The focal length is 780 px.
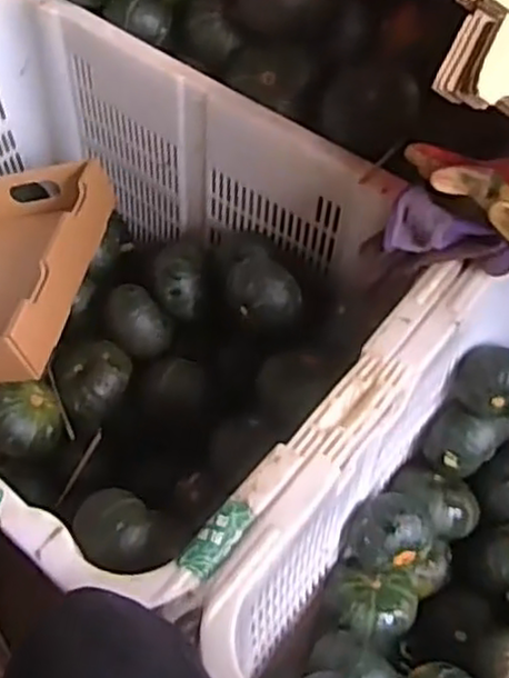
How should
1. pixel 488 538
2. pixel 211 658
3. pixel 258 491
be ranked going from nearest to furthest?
pixel 211 658
pixel 258 491
pixel 488 538

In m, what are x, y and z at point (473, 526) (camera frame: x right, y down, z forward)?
(0.219, 0.187, 0.830)

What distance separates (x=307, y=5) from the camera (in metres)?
0.794

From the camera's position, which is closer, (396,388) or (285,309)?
(396,388)

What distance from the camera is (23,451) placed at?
2.549 ft

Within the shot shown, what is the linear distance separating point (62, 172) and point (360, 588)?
24.21 inches

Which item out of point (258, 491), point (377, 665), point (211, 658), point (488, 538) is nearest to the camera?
point (211, 658)

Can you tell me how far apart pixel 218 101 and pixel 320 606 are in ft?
1.733

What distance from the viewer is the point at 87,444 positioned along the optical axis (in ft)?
2.673

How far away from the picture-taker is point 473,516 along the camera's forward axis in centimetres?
83.2

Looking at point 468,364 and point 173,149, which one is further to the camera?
point 173,149

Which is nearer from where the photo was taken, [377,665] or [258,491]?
[258,491]

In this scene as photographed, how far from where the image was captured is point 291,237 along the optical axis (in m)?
0.870

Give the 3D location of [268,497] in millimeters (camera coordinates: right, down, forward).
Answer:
(8, 113, 573)

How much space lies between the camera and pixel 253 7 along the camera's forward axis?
801 mm

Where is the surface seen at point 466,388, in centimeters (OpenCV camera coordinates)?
(20.0, 4.5, 77.6)

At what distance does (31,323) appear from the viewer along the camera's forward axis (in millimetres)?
768

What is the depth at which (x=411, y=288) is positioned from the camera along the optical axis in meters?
0.683

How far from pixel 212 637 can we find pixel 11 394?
0.370m

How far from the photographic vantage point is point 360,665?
28.15 inches

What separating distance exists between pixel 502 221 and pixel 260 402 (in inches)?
10.52

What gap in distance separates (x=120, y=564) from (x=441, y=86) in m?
0.409

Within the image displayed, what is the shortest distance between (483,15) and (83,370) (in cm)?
52.6
